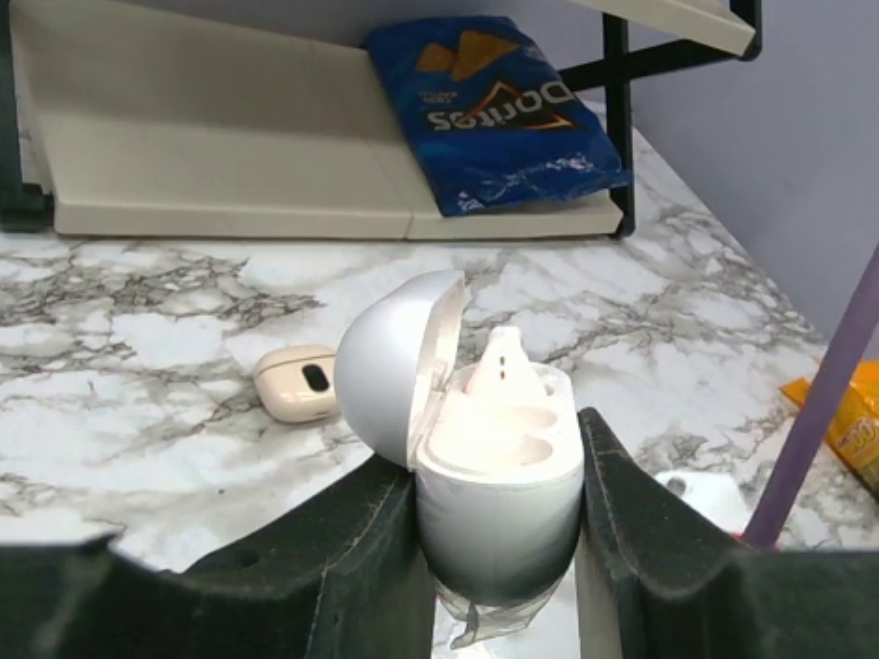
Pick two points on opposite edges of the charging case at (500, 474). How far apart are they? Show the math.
Physical size: about 4.8 cm
Edges: (395, 290), (559, 578)
Size in the image = sqrt((559 - 395)^2 + (578 - 290)^2) = 331 px
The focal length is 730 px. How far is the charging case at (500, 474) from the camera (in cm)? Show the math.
Depth = focal length * physical size / size in the image = 730 * 4.8 / 331 = 10.6 cm
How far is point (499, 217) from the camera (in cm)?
60.5
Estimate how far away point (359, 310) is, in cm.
49.4
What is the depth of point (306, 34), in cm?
67.6
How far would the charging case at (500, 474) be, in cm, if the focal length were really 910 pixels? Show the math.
Depth = focal length * physical size / size in the image = 910 * 4.8 / 331 = 13.2 cm
